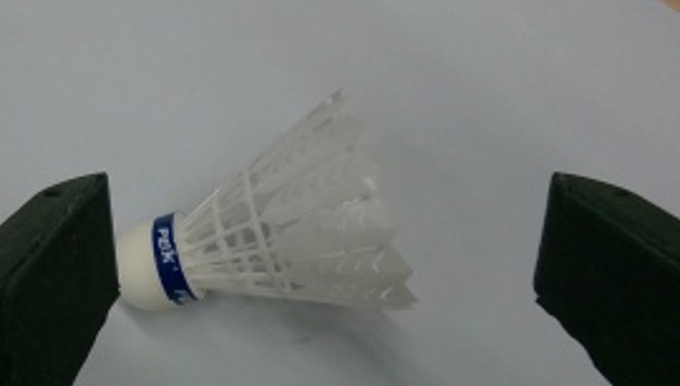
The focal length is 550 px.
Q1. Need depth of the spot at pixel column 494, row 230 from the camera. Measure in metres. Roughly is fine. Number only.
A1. 0.20

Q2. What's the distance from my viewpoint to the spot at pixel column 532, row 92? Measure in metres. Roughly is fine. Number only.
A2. 0.22

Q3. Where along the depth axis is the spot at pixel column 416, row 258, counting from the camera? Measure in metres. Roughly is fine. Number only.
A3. 0.19

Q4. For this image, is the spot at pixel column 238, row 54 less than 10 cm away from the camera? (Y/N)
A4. N

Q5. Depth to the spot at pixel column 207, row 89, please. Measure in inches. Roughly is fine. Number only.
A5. 8

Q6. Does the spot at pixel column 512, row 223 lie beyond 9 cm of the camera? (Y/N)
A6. Y

